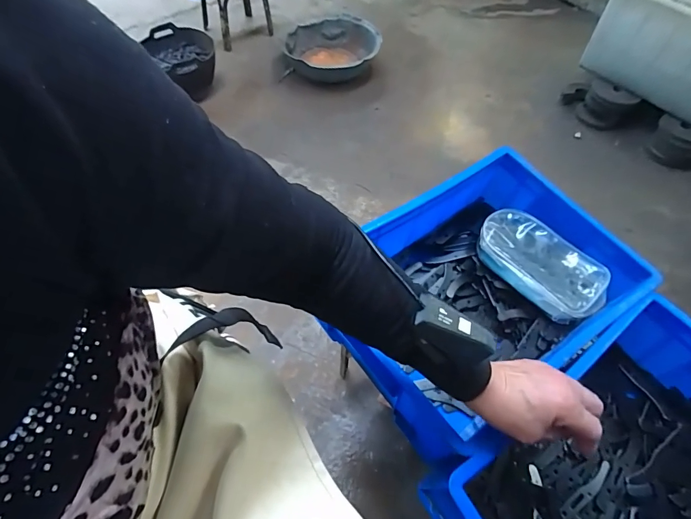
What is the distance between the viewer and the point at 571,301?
568 millimetres

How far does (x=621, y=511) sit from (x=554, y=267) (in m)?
0.32

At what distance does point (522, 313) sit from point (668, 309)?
18.0 cm

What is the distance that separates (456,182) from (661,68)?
1.67m

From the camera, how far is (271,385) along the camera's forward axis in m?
0.35

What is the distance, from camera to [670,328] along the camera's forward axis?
1.755 ft

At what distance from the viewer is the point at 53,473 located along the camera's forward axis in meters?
0.16

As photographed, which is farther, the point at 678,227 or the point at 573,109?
the point at 573,109

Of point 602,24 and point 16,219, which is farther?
point 602,24

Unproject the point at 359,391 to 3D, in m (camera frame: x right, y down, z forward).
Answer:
(0.042, 0.400, 1.187)

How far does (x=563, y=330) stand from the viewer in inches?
22.99

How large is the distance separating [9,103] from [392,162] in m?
1.56

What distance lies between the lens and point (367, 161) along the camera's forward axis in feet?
5.19

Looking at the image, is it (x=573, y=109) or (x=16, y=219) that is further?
(x=573, y=109)

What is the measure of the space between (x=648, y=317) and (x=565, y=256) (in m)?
0.14

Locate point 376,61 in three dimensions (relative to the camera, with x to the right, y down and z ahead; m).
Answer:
(0.156, -1.003, 1.988)

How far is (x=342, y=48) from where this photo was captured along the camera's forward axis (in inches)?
81.57

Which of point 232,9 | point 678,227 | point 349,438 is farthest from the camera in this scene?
point 232,9

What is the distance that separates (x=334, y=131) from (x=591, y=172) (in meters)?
1.12

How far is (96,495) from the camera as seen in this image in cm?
16.7

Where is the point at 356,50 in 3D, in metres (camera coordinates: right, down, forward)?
(0.055, -1.074, 2.012)

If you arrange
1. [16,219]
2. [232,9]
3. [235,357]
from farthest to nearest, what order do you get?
[232,9] → [235,357] → [16,219]

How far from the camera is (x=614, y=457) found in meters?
0.52
